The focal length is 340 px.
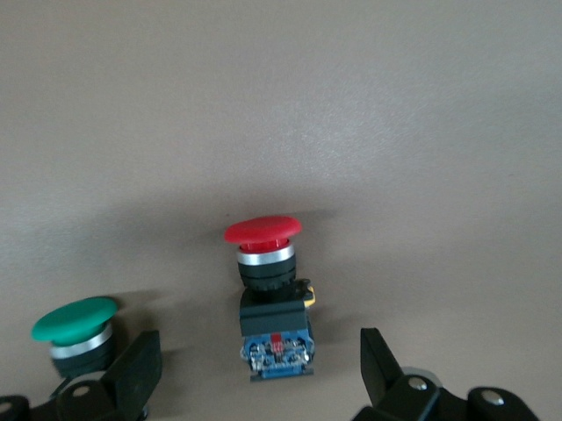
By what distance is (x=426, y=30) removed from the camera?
18.1 centimetres

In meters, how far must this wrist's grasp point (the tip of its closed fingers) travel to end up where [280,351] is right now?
0.016

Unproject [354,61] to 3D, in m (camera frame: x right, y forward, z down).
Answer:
(0.038, 0.182, -0.081)

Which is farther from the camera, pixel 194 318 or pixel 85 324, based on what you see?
pixel 194 318

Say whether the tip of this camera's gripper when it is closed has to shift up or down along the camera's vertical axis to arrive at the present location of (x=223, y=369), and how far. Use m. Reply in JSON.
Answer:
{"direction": "down", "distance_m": 0.034}

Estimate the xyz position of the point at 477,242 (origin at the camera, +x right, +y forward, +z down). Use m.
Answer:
(0.111, 0.193, 0.018)

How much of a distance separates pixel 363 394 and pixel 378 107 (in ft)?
0.550

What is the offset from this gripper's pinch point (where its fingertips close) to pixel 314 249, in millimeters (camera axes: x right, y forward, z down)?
(29, 30, -38)

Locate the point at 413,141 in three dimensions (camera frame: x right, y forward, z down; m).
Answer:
(0.072, 0.187, -0.039)

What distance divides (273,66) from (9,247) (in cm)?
18.1

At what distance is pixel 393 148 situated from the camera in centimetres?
18.7

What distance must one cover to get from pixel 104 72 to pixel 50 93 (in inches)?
1.27

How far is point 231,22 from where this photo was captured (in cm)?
18.0

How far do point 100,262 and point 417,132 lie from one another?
193mm

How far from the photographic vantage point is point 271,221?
0.587ft

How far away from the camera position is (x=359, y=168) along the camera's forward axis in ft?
0.618

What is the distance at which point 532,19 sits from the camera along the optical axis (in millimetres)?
181

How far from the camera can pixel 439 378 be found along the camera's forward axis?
0.201 meters

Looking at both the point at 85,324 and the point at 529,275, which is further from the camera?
the point at 529,275

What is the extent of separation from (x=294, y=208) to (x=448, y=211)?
0.087 m

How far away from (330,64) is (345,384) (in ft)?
0.605

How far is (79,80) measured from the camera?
18.3 centimetres

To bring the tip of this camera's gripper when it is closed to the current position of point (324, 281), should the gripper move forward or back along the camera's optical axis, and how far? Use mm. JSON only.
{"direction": "forward", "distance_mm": 32}

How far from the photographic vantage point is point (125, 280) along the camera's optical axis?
194 millimetres
